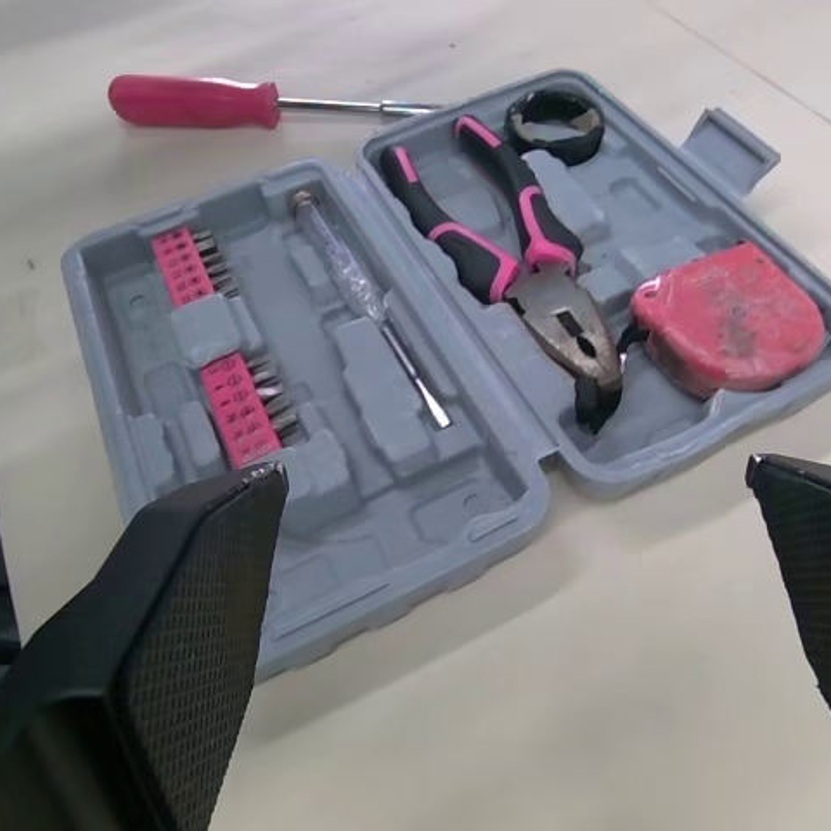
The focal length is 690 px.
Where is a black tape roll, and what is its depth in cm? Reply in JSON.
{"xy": [530, 116], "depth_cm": 32.4}
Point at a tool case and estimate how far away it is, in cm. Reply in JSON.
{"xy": [404, 509], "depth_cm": 21.6}
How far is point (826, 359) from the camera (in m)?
0.236
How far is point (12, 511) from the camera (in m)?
0.236
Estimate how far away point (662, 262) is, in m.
0.260
